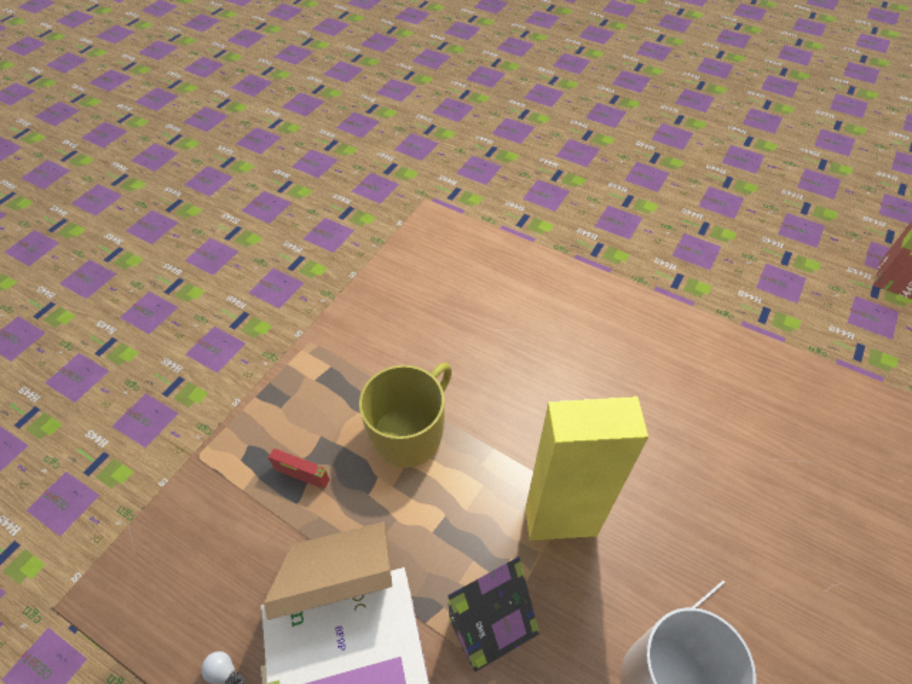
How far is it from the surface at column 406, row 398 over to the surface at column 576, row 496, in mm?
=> 257
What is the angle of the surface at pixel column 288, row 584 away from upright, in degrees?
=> 33
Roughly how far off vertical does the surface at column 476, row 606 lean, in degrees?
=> 29
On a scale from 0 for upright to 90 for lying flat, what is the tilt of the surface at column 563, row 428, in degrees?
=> 90
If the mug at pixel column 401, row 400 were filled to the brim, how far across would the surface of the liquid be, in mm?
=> 87
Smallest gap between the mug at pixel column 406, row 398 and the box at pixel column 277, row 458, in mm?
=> 57
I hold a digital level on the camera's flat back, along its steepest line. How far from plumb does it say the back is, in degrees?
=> 54
